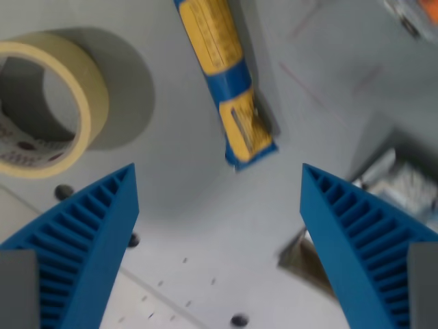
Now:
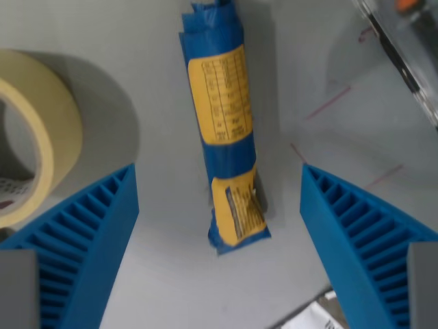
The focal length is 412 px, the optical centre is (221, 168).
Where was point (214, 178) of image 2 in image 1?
[220, 103]
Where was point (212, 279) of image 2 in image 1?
[238, 200]
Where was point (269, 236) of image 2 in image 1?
[276, 149]
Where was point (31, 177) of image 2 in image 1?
[73, 136]
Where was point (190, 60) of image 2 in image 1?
[180, 4]
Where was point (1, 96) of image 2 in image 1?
[39, 62]
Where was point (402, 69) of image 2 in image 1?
out of view
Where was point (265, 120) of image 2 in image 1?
[254, 48]
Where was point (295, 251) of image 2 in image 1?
[304, 160]
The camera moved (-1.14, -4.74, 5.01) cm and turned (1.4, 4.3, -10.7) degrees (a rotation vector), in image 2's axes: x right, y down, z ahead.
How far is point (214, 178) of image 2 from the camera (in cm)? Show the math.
In image 1: (220, 103)
Lens distortion: small
Without the rotation = (220, 103) rotated by (-1.4, -4.3, 10.7) degrees = (200, 111)
Parallax in y = 111 - 178 = -67 px
Pixels from centre = 111 - 168 = -57 px
Depth = (focal length * move down - pixels from centre * move ahead) / parallax = (412 * (-4.74) - (-57) * 5.01) / (-67) = (-1952.88 - (-285.57)) / (-67) = -1667.31 / (-67) = 24.9 cm
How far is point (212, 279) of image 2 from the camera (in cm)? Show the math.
In image 1: (238, 200)
Lens distortion: small
Without the rotation = (238, 200) rotated by (-1.4, -4.3, 10.7) degrees = (200, 210)
Parallax in y = 210 - 279 = -69 px
Pixels from centre = 210 - 168 = 42 px
Depth = (focal length * move down - pixels from centre * move ahead) / parallax = (412 * (-4.74) - 42 * 5.01) / (-69) = (-1952.88 - 210.42) / (-69) = -2163.3 / (-69) = 31.4 cm
